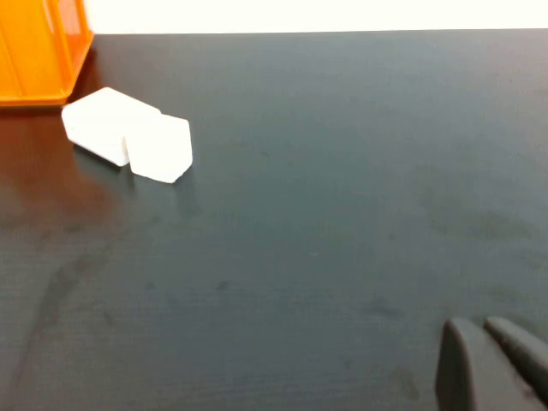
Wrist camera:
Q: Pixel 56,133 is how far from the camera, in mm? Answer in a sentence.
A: In camera coordinates, pixel 56,133 has a depth of 395 mm.
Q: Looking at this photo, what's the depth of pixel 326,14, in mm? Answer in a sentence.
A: The z-distance from the camera to pixel 326,14 is 549 mm.
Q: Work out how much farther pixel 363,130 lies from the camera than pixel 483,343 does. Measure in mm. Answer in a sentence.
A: Along the optical axis, pixel 363,130 is offset behind pixel 483,343 by 310 mm.
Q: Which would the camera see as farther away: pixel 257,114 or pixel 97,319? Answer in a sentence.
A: In this photo, of pixel 257,114 and pixel 97,319, the more distant one is pixel 257,114.
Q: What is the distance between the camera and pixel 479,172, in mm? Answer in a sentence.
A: The range from the camera to pixel 479,172 is 374 mm.
